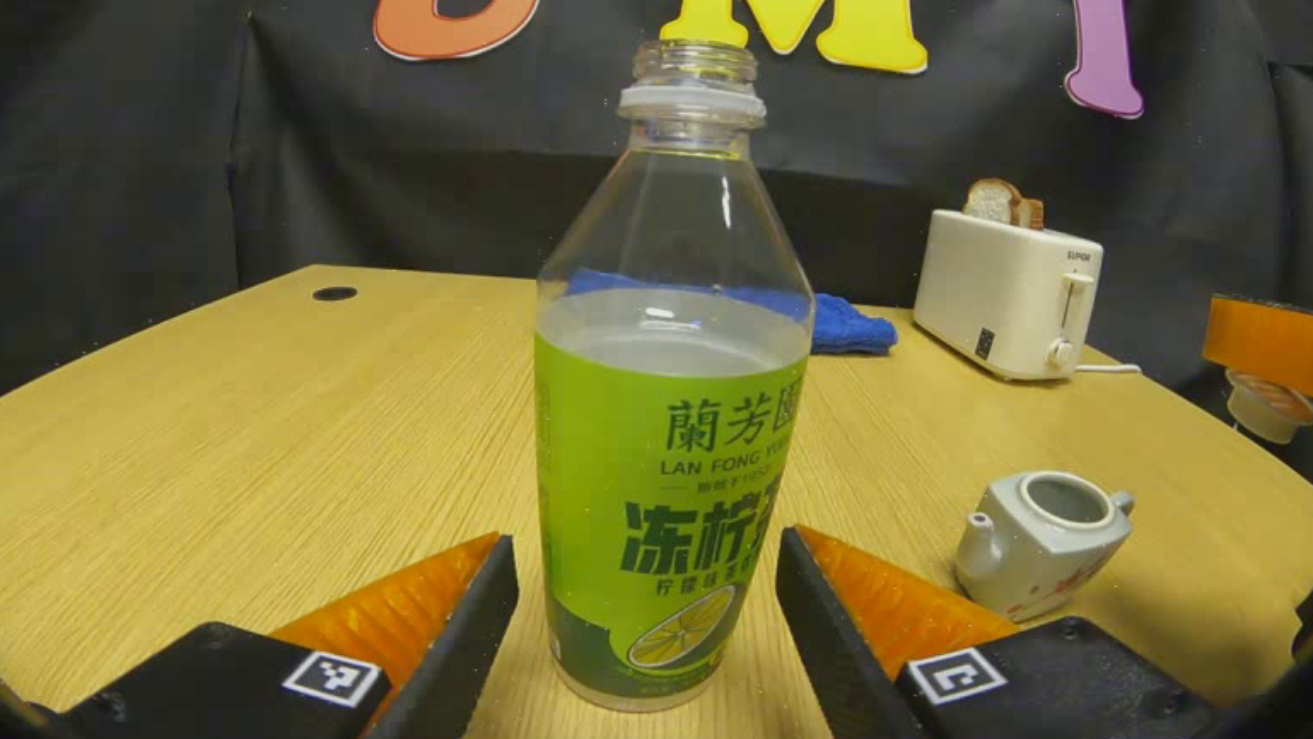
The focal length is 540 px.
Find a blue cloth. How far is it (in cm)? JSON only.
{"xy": [846, 331], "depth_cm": 47.8}
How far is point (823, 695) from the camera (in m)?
0.09
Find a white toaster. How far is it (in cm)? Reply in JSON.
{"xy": [1006, 275], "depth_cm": 40.9}
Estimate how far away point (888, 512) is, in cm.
24.4
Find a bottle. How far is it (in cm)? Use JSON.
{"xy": [671, 349], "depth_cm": 9.6}
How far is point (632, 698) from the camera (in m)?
0.13
